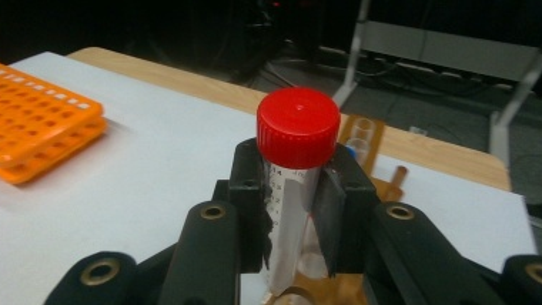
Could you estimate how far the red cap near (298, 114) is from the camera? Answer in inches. 3.2 inches from the camera.
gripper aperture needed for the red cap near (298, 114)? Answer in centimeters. Close to 2.0 centimeters.
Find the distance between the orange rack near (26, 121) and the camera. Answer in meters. 0.347 meters or so.
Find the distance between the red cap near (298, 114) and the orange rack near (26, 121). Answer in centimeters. Around 38.1 centimeters.
